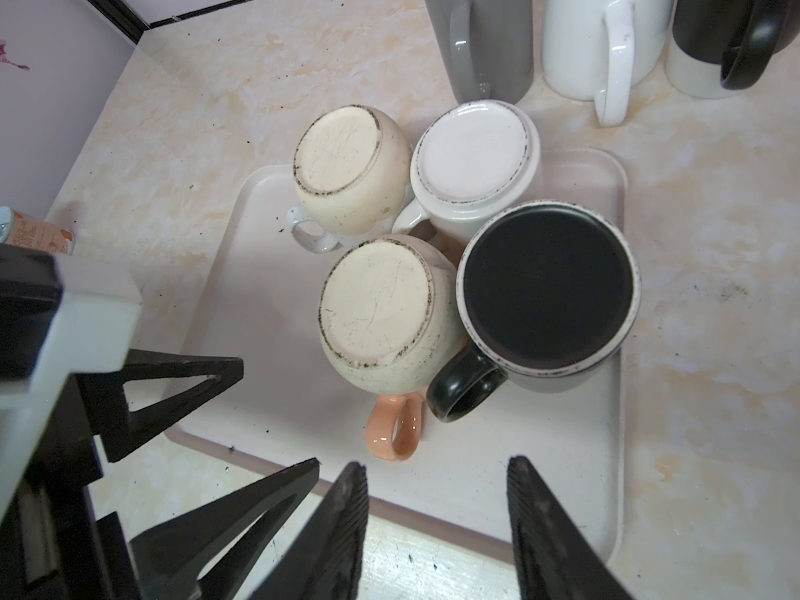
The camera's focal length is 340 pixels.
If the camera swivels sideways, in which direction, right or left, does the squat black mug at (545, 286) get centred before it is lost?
Right.

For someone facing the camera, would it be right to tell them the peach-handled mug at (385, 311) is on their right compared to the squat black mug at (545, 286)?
Yes.

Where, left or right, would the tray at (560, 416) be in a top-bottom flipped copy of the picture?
Right.

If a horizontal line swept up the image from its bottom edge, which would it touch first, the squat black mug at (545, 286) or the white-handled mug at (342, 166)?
The squat black mug.

